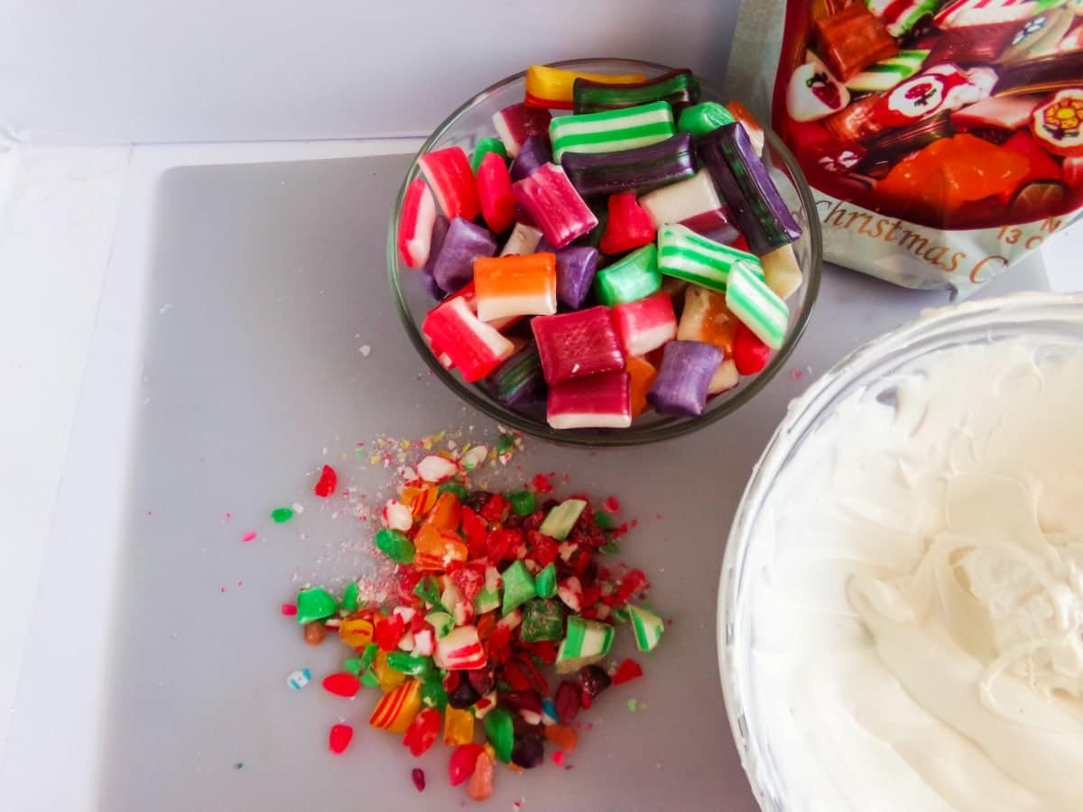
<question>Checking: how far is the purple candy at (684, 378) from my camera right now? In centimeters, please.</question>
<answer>31.3 centimeters</answer>
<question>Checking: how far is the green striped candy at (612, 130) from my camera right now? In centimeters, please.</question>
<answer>32.8 centimeters</answer>
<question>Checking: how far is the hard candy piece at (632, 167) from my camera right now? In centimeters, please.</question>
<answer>32.3 centimeters</answer>
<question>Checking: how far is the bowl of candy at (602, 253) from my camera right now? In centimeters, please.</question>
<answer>33.3 centimeters</answer>
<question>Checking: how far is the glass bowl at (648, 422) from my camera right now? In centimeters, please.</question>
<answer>33.2 centimeters</answer>
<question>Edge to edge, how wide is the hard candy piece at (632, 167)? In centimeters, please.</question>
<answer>1.1 centimeters</answer>
